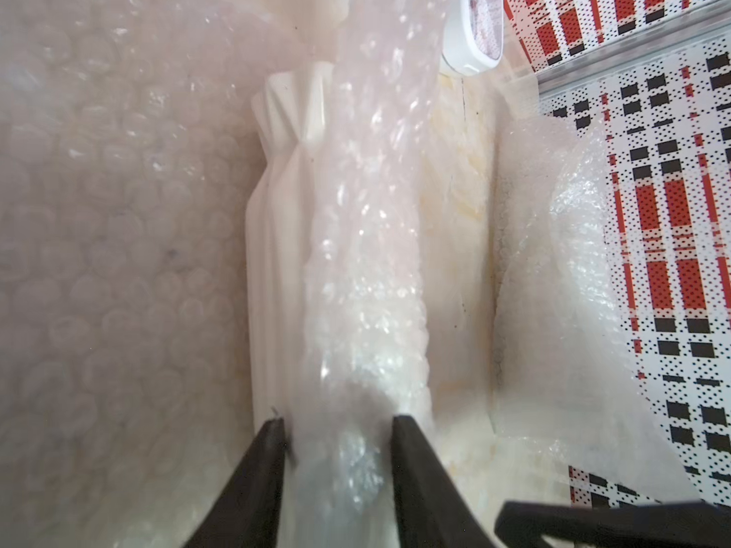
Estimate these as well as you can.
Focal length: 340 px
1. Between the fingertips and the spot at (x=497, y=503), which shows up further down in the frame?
the spot at (x=497, y=503)
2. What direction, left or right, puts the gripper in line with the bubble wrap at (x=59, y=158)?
left
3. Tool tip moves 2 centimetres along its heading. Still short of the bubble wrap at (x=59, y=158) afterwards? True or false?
true
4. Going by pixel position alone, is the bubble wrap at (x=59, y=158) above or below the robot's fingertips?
above
